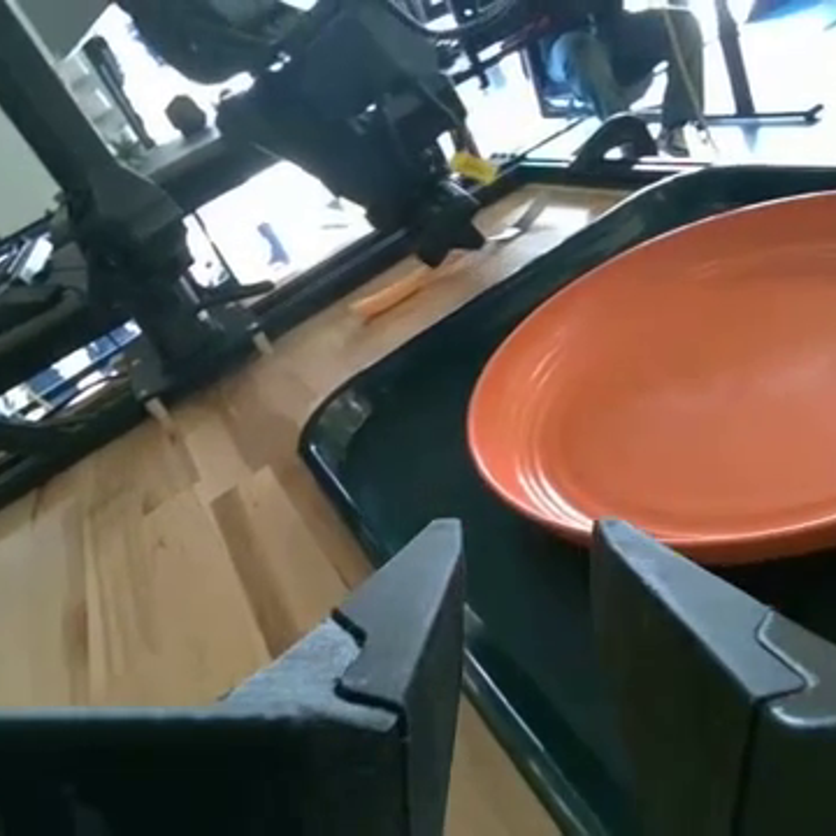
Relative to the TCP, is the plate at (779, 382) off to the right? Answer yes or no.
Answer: yes
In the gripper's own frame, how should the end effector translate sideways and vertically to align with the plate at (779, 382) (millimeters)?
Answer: right 135 millimeters, down 49 millimeters
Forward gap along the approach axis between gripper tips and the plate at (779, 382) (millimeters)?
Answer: 235 millimeters
